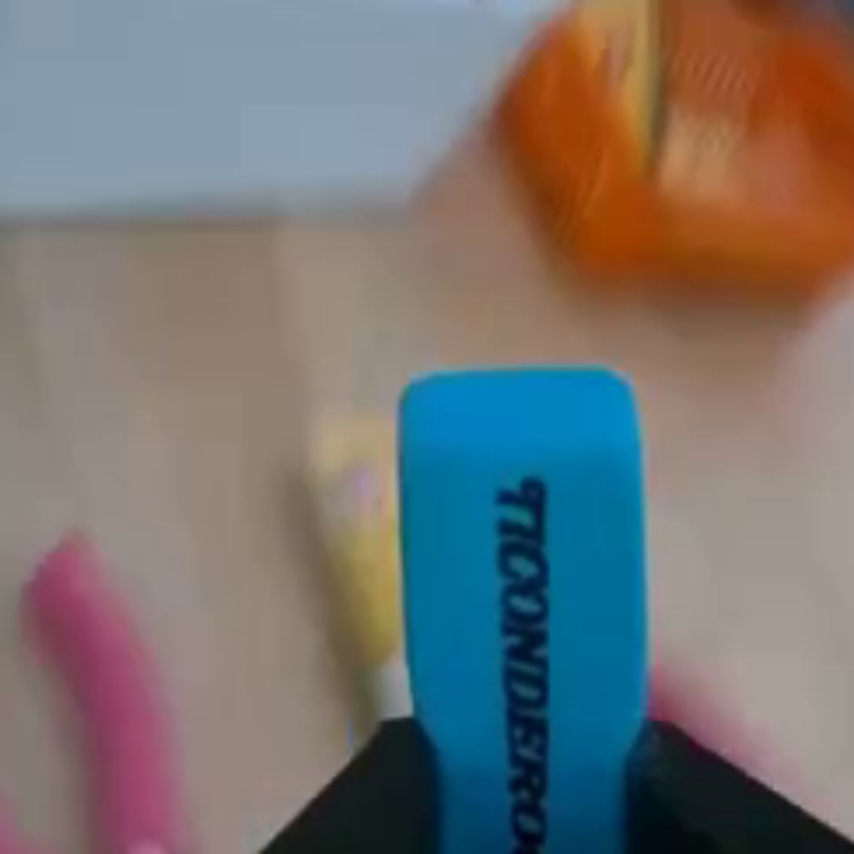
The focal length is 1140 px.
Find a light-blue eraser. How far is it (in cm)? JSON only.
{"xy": [523, 446], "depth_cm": 9.1}
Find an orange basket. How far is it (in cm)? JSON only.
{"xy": [817, 82], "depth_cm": 45.6}
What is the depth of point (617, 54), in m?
0.400
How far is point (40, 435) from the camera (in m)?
0.269
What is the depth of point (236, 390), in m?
0.302
